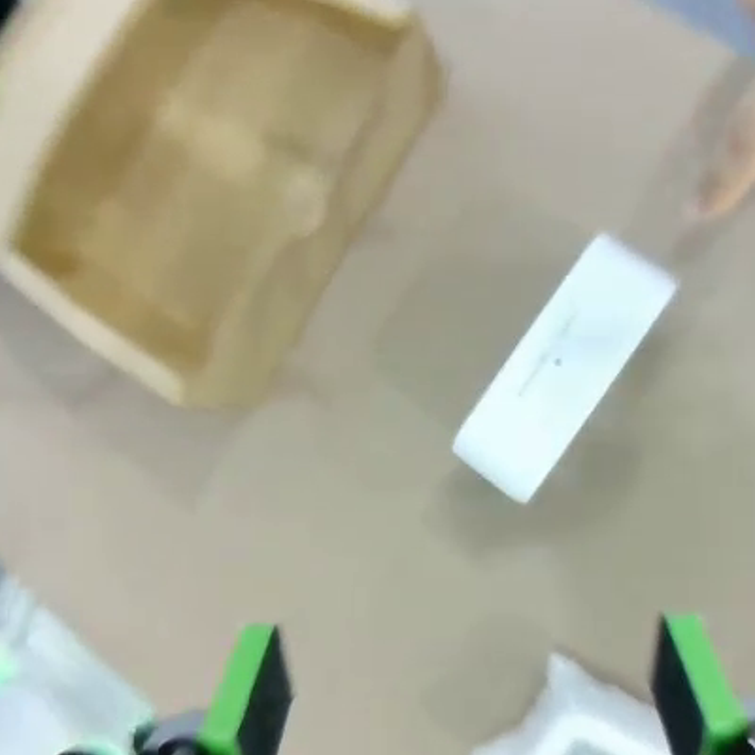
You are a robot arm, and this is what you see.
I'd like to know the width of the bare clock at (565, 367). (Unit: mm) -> 48 mm
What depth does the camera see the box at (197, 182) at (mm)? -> 423 mm
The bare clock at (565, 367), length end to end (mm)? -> 133 mm
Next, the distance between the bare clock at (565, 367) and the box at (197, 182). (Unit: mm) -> 287 mm
